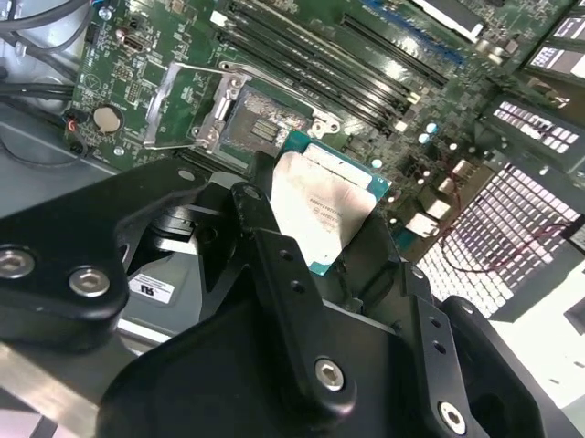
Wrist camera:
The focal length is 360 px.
- Which is further off, the spot at <584, 344> or the spot at <256, 103>? Format: JSON
- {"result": "spot at <584, 344>"}
- Which is further off, the spot at <235, 316> or the spot at <477, 243>? Format: JSON
- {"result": "spot at <477, 243>"}
- Which is further off, the spot at <367, 285> or the spot at <431, 188>? Format: JSON
- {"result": "spot at <431, 188>"}
- how far the spot at <431, 188> from the spot at <235, 316>
Answer in centimeters. Roughly is fine. Format: JSON
- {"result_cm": 27}
- How far does the camera sit from the spot at <229, 80>? Answer in centimeters. Roughly is fine. Format: JSON
- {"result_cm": 27}
- Tell me the distance between the spot at <477, 243> and the spot at <367, 285>. Answer in centimeters. Roughly is fine. Format: JSON
- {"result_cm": 16}
- Kindly provide the distance between the spot at <584, 344> and the spot at <256, 103>. Answer in centimeters. Roughly is fine. Format: JSON
- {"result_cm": 49}
